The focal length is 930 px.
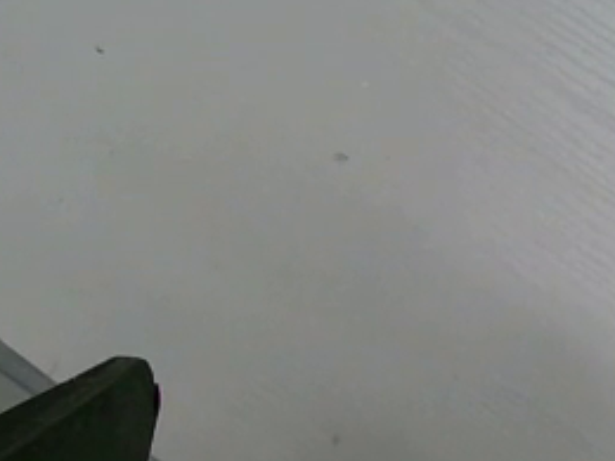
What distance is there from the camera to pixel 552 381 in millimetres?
324

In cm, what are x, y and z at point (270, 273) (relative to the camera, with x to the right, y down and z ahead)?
(-1.3, 1.6, 35.5)

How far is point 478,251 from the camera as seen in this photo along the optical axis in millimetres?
335

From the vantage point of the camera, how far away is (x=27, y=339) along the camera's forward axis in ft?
1.24

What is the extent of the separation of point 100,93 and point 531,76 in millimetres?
167

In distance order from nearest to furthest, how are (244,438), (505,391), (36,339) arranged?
(505,391) < (244,438) < (36,339)

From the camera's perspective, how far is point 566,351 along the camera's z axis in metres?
0.32

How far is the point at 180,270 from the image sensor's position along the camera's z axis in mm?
364

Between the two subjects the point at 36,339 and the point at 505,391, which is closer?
the point at 505,391

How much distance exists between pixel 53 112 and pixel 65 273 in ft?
0.21

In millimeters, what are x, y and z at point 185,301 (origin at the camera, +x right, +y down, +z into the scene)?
(-45, 27, 362)

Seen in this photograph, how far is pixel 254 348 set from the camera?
1.160ft

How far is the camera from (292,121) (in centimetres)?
35.8

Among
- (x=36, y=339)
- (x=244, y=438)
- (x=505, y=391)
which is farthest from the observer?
(x=36, y=339)

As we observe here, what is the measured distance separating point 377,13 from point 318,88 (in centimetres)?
3.6

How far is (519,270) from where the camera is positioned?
33.0cm

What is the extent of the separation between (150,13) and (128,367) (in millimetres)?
253

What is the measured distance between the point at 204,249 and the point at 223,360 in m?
0.04

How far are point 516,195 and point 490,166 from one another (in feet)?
0.05

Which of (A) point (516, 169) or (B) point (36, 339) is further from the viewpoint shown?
(B) point (36, 339)

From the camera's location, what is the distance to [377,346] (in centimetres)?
34.1

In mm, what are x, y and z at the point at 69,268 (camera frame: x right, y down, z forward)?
(-91, 15, 376)
